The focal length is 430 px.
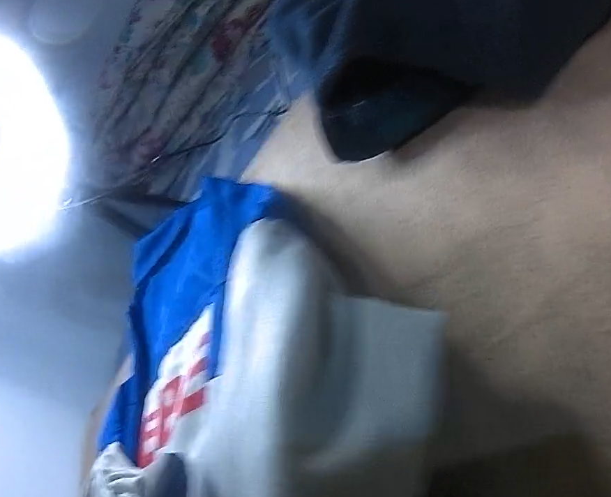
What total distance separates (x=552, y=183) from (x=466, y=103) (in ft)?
0.238

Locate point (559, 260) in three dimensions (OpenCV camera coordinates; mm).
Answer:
(77, 0, 115)

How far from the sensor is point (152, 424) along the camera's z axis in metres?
0.346

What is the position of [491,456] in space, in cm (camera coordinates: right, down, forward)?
(5.4, 5.6, 10.4)

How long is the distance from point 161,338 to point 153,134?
2.307 ft

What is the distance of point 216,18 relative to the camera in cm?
82.3

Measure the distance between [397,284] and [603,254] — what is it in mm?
86

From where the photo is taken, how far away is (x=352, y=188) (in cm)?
23.2

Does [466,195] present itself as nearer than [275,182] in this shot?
Yes

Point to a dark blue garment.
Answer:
(456, 4)

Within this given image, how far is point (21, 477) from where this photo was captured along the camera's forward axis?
22.93 inches

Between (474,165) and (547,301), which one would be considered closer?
(547,301)

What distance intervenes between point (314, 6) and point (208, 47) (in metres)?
0.745

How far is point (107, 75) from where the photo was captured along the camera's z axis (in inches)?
33.56

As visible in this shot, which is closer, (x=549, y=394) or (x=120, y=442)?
(x=549, y=394)

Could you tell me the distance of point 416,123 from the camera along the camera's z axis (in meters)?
0.197

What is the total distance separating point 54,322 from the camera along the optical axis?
0.839m

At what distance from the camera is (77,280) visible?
3.131 feet
